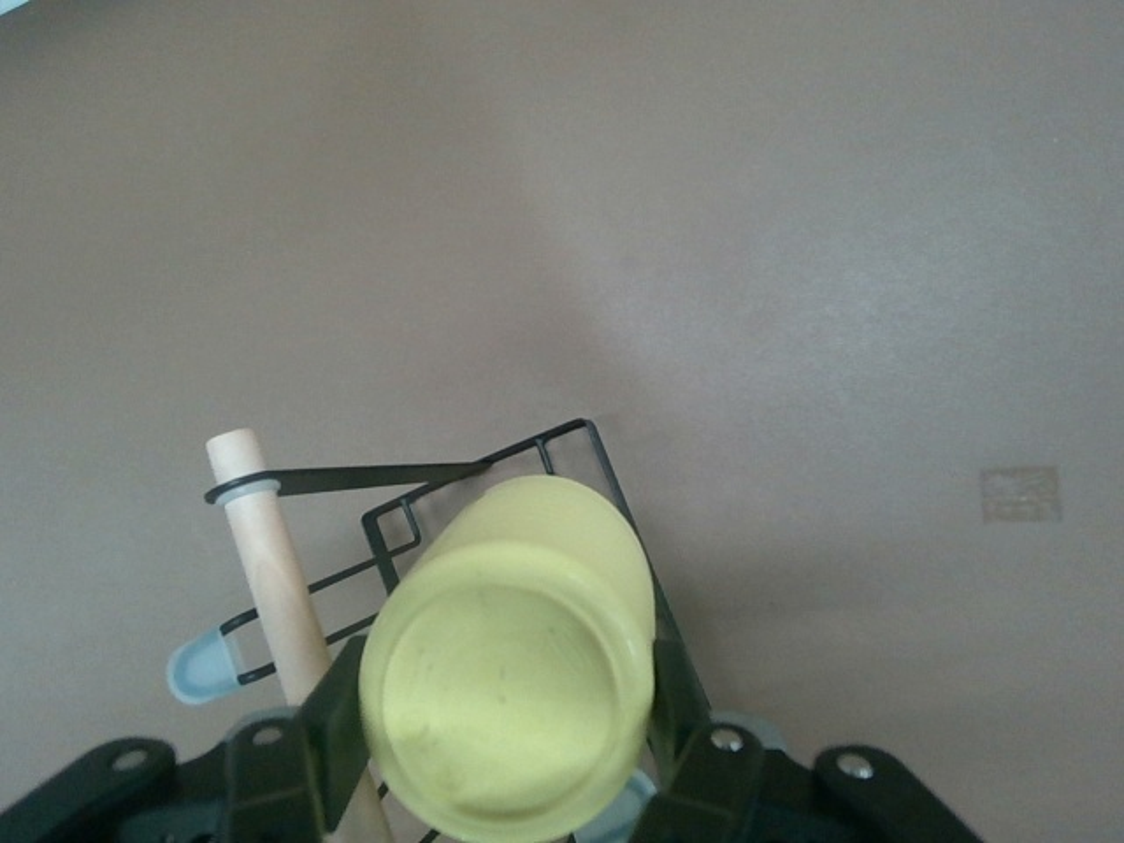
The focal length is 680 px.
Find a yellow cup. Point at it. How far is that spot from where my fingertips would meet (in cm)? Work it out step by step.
Where the fingertips would meet: pixel (521, 671), depth: about 16.4 cm
Yellow cup: pixel (504, 675), depth: about 12.4 cm
Ahead = object depth - fingertip depth = 12.4 - 16.4 = -4.0 cm
Right of the fingertips: about 0.0 cm
Down from the fingertips: about -1.4 cm
Straight-line distance = sqrt(ahead^2 + right^2 + down^2) = sqrt((-4.0)^2 + 0.0^2 + (-1.4)^2) = 4.2 cm
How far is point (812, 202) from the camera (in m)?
0.310
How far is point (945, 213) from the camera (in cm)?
29.6
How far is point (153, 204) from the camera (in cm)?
40.1
